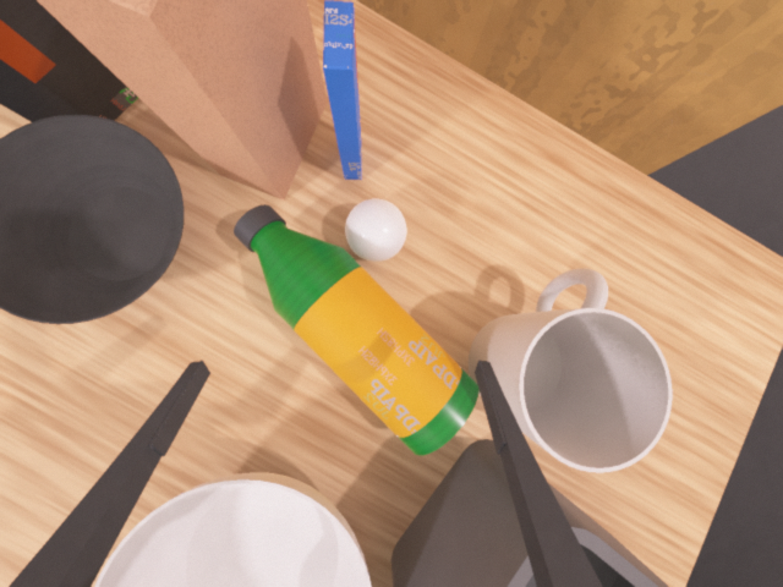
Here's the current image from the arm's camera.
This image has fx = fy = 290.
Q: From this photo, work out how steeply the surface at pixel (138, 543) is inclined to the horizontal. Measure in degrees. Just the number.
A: 70
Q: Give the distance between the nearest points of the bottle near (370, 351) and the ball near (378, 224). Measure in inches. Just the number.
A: 0.2
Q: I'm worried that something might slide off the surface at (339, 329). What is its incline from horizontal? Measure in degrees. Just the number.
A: 13
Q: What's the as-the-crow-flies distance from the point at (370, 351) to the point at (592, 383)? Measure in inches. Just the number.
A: 6.0
